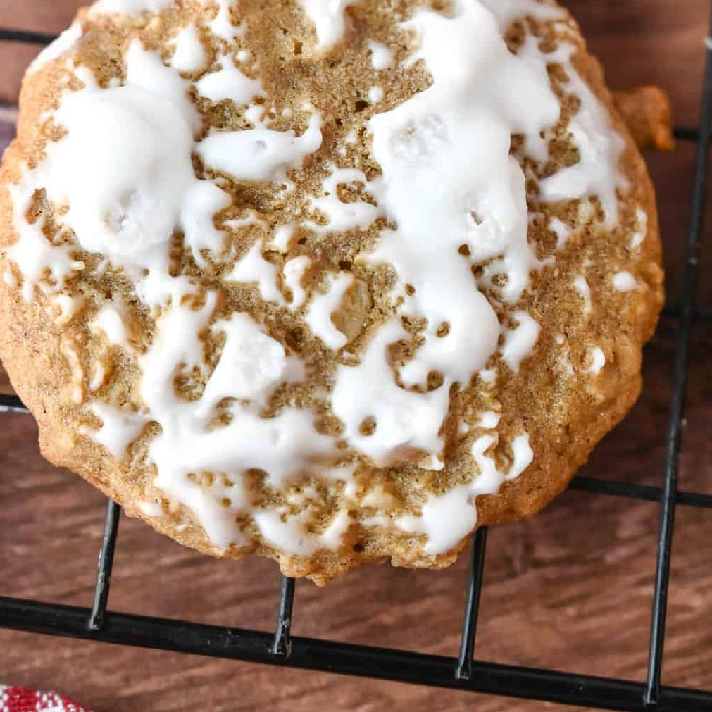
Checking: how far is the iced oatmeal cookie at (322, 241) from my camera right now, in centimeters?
~25.3 cm.
